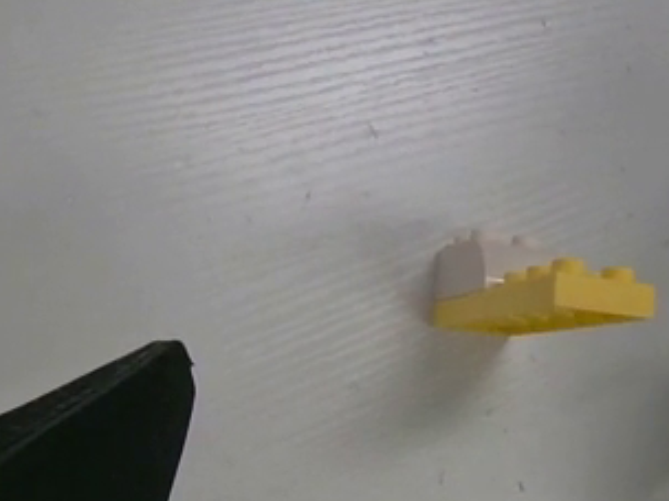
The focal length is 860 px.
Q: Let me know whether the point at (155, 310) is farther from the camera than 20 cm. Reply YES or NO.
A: YES
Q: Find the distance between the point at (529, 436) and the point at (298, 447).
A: 9 cm
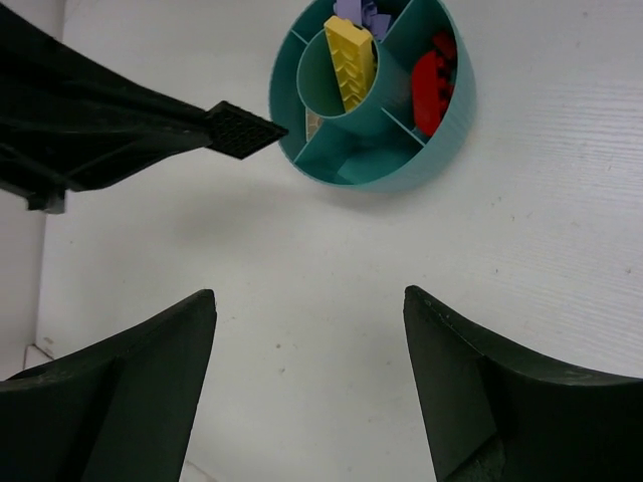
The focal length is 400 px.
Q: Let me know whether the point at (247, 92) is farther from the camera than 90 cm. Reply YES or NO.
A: NO
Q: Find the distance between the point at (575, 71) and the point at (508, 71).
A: 5 cm
